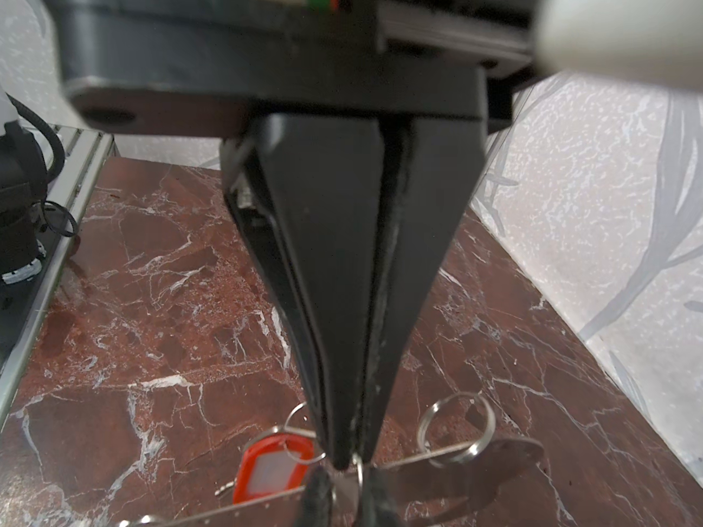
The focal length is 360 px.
Q1. How far back is point column 505, row 361 relative to point column 518, row 60, as seen by the camera? I need it in centimetres.
A1. 41.6

Q2. Depth reading at point column 327, row 240? I need it in centimetres.
A2. 6.6

Q3. Distance of point column 396, row 225 from the lens? I need it in centimetres.
A3. 7.3

Q4. Looking at this photo, what's the depth of point column 4, row 455? I need it in centimetres.
A4. 25.9

Q5. From this vantage point, how far off is point column 221, row 258? I need it in centimetres.
A5. 47.9

Q6. For this image, determine the depth of point column 427, row 98. I need it in centimetres.
A6. 6.8

